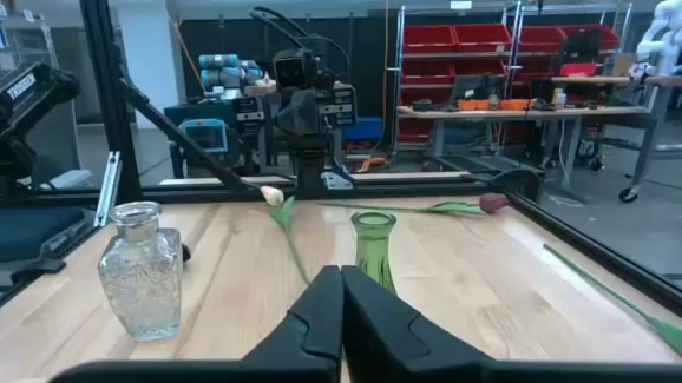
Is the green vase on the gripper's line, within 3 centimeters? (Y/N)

N

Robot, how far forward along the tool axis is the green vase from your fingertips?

18.8 centimeters

